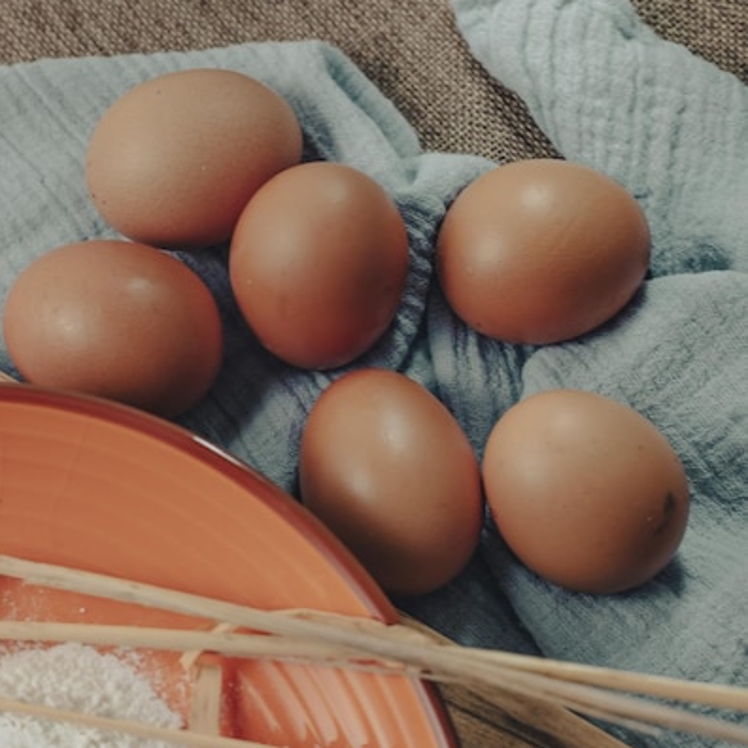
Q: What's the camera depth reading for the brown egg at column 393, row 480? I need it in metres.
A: 0.409 m
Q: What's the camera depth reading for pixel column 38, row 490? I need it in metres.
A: 0.386 m
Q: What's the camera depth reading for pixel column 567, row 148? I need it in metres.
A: 0.479 m
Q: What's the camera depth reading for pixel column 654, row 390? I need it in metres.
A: 0.441 m
